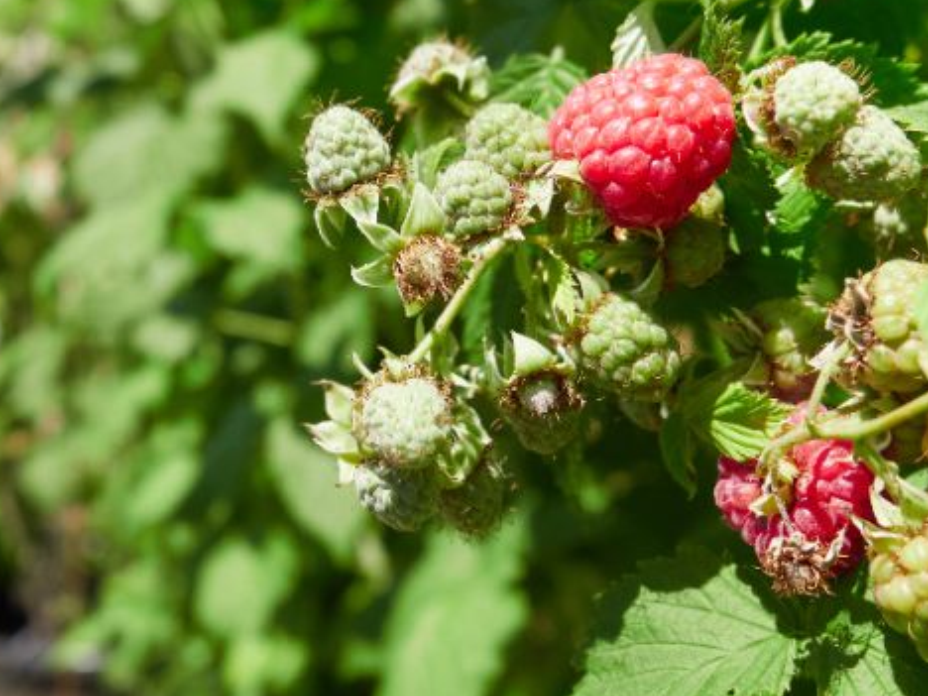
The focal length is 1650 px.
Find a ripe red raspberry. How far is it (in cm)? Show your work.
Position in the image: (647, 135)
Opposite edges: (580, 169), (730, 96)
Apparent size = √((730 - 580)² + (169 - 96)²) = 167 px
Physical size ≈ 2.0 cm
Depth = focal length × physical size / apparent size = 1650 × 2.0 / 167 = 19.8 cm
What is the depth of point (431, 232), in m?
0.213
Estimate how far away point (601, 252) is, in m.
0.214
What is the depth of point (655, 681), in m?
0.225
